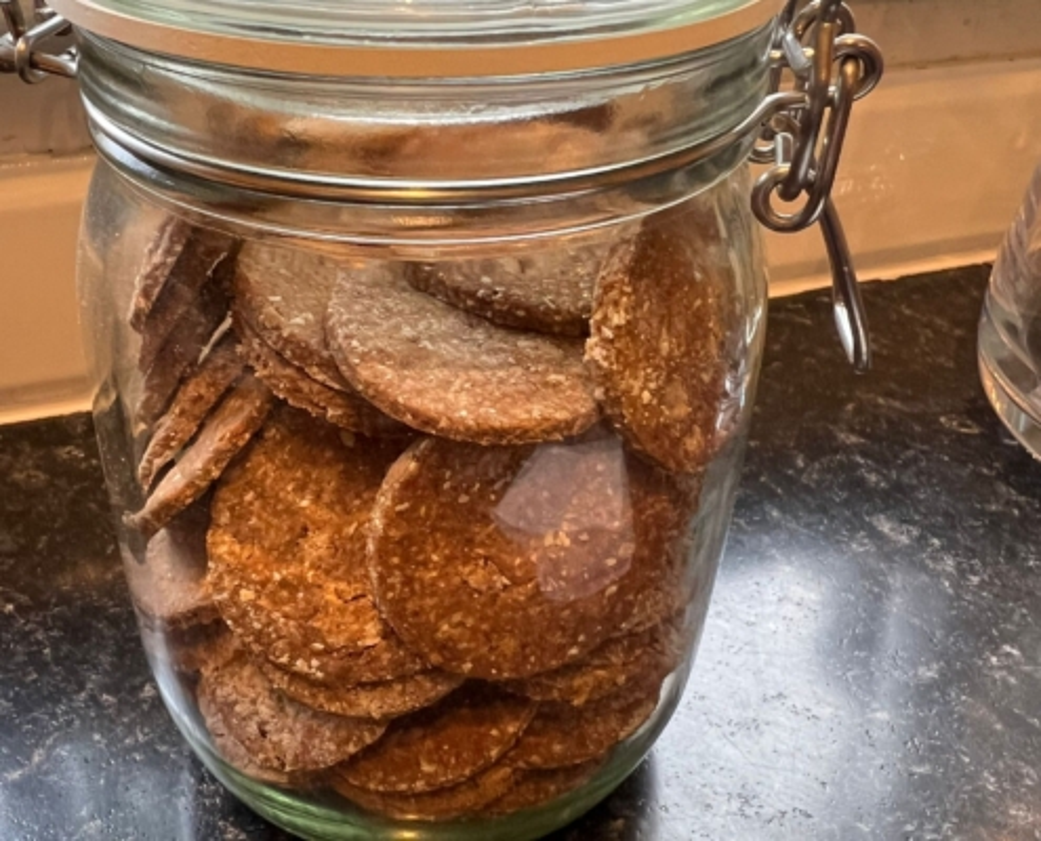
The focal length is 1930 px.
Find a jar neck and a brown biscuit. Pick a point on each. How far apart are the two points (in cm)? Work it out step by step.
Jar neck: pixel (415, 120), depth ≈ 28.8 cm
Brown biscuit: pixel (514, 551), depth ≈ 31.4 cm
Offset across the image ≈ 6.8 cm
Depth offset = 31.4 - 28.8 = 2.6 cm
Straight-line distance = √(offset across the image² + depth offset²) = √(6.8² + 2.6²) = 7.3 cm
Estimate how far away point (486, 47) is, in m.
0.270
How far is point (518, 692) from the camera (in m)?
0.323
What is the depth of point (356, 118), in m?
0.289
